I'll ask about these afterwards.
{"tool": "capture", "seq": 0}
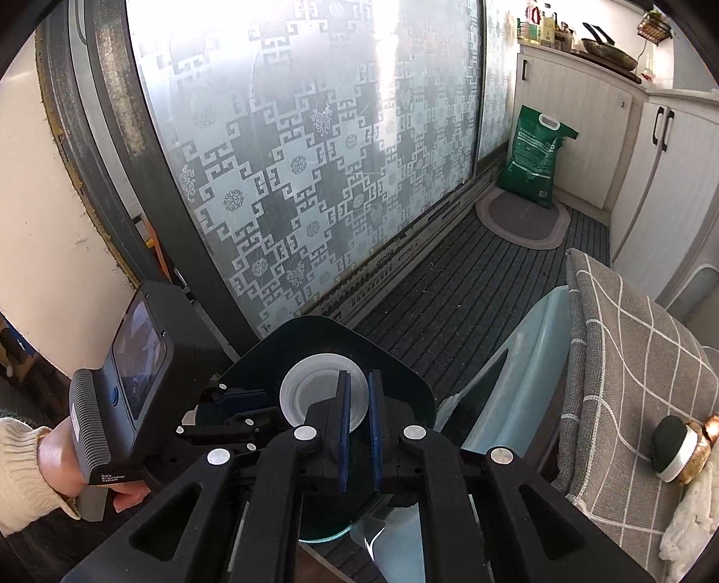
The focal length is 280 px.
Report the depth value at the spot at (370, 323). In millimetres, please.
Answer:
688 millimetres
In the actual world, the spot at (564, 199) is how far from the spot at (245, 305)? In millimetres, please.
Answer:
1392 millimetres
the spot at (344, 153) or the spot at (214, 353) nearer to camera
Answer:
the spot at (214, 353)
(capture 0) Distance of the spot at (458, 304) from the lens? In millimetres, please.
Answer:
703 millimetres
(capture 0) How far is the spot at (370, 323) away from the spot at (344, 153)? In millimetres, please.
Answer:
404 millimetres
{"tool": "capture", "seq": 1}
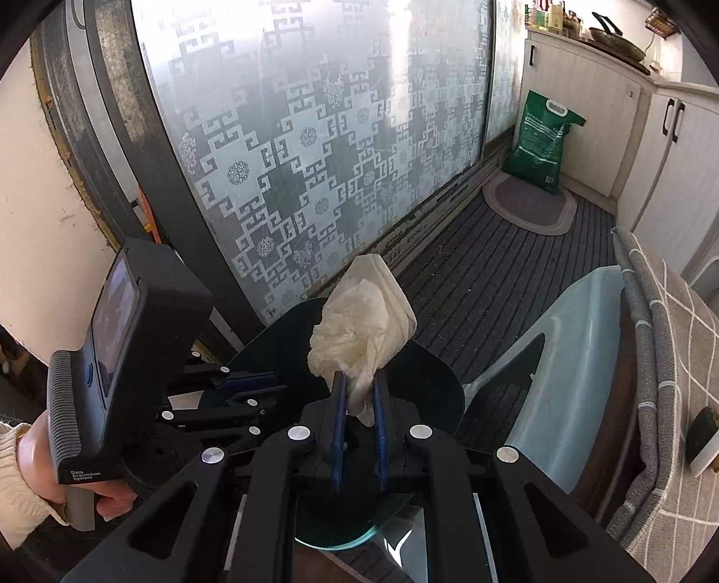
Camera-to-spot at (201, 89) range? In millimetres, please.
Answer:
192 millimetres
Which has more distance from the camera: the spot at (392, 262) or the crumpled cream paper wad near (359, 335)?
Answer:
the spot at (392, 262)
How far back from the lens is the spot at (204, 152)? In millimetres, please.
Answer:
237 millimetres
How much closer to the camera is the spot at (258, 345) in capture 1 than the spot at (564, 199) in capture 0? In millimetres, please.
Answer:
734 millimetres
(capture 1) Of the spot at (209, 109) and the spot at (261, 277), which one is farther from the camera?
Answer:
the spot at (261, 277)
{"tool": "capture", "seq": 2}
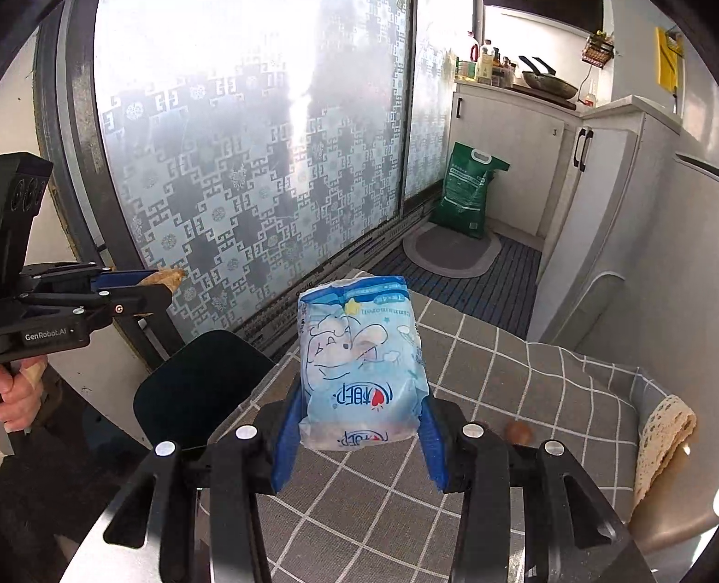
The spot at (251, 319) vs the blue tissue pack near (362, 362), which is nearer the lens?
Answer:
the blue tissue pack near (362, 362)
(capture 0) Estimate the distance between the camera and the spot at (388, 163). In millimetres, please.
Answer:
527 millimetres
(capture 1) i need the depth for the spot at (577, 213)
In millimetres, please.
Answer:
888 millimetres
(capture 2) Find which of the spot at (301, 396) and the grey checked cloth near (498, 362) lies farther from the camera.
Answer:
the grey checked cloth near (498, 362)
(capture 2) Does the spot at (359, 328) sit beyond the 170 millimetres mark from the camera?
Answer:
no
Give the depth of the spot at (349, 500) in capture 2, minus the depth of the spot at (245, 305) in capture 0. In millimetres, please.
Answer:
-296 millimetres
